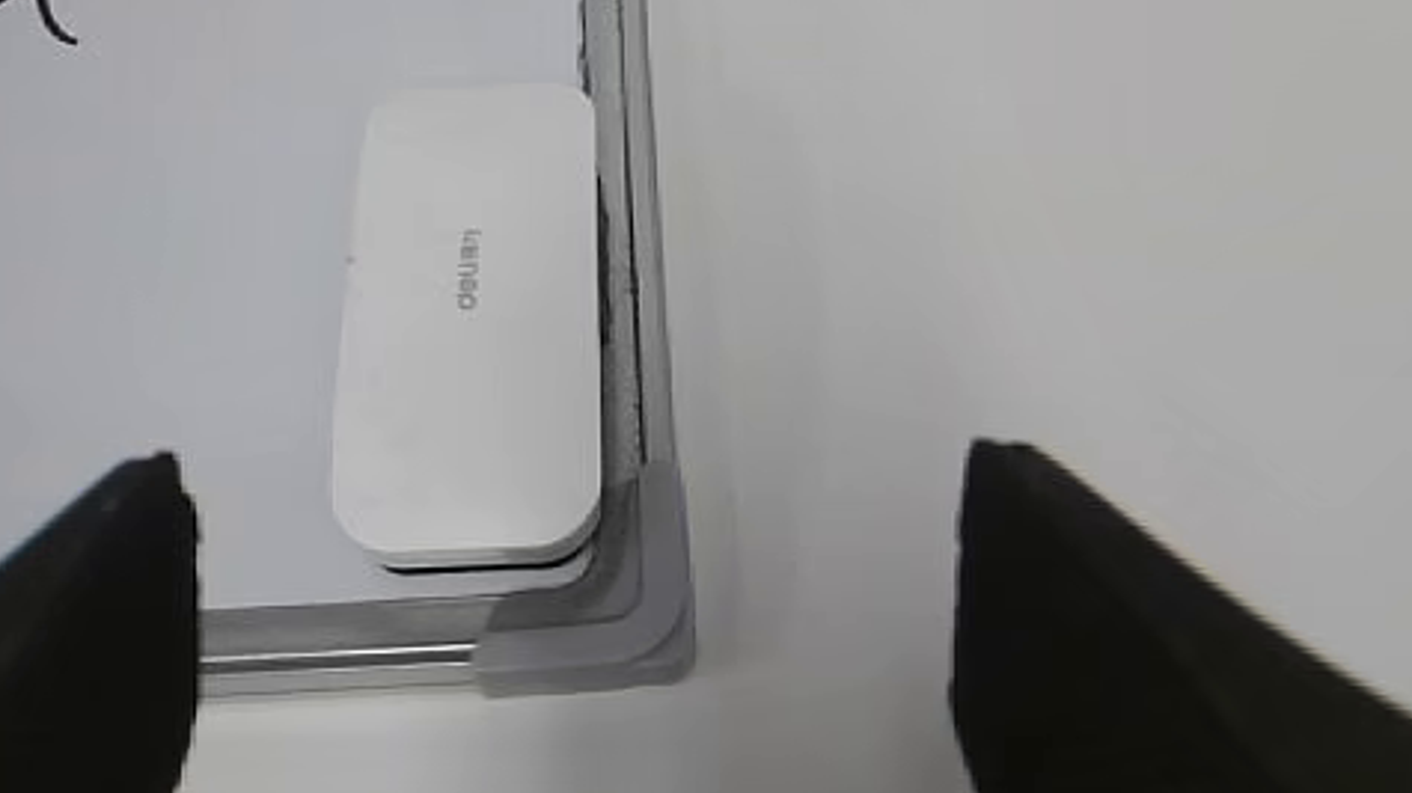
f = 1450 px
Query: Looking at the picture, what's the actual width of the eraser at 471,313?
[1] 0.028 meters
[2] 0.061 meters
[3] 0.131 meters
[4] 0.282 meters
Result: [2] 0.061 meters
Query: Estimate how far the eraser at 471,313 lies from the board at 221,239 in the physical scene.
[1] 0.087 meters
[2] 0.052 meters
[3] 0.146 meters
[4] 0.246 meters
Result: [1] 0.087 meters
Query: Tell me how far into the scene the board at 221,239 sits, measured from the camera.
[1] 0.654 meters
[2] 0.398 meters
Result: [2] 0.398 meters
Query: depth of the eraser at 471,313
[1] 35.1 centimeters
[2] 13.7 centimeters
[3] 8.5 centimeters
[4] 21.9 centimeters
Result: [1] 35.1 centimeters
